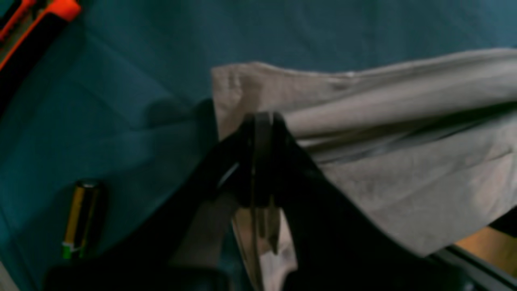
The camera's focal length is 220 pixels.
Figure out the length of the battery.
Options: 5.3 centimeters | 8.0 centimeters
5.3 centimeters

